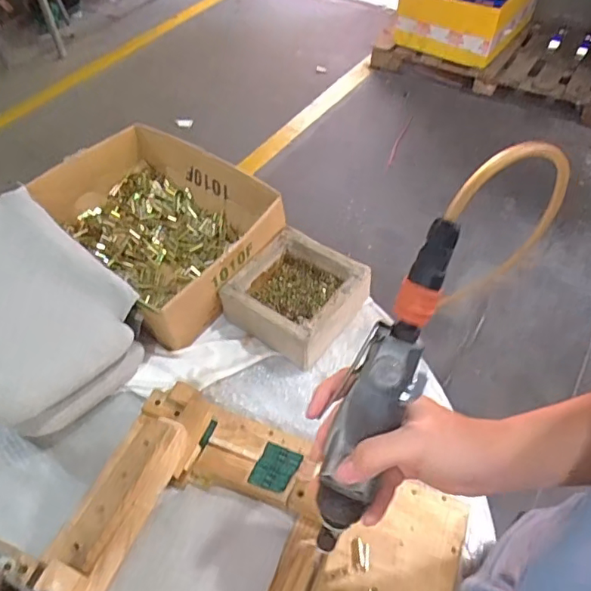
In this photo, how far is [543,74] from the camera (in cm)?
228.3

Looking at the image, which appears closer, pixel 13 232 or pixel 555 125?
pixel 13 232

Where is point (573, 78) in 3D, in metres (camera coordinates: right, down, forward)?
(1.208, -0.943, 2.279)

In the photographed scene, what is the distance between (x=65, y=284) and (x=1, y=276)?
103mm

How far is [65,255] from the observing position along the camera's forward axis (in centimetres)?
78.5

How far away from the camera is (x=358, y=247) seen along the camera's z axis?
196.0cm

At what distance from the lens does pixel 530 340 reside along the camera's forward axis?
1612 millimetres

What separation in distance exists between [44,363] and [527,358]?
137.3 centimetres

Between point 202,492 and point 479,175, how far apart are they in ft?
1.545

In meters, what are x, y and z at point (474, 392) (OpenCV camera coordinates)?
(0.512, 0.277, 1.497)

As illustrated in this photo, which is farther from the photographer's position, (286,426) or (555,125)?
(555,125)

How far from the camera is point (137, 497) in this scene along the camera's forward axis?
0.538 metres

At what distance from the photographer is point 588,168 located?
2031mm

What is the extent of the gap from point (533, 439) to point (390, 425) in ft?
0.343

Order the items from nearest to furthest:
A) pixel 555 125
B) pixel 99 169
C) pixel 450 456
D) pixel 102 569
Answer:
pixel 450 456 → pixel 102 569 → pixel 99 169 → pixel 555 125

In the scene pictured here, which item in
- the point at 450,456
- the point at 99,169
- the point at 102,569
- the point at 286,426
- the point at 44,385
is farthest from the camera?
the point at 99,169

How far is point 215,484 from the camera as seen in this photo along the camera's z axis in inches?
24.58

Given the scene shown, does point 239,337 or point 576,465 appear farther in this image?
point 239,337

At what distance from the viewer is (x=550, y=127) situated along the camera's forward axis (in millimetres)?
2295

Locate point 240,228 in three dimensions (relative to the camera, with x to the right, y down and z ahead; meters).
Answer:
(-0.101, -0.123, 0.964)

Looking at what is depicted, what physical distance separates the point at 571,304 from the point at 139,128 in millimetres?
1443

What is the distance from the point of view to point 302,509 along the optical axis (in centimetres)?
58.8

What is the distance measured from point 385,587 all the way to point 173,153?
2.788 feet
